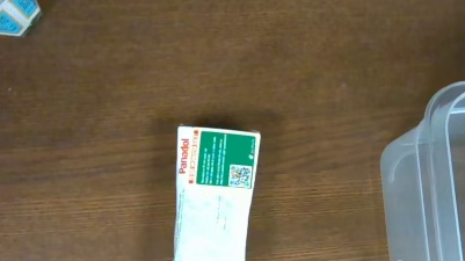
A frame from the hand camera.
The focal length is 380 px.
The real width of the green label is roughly 1.3 inches.
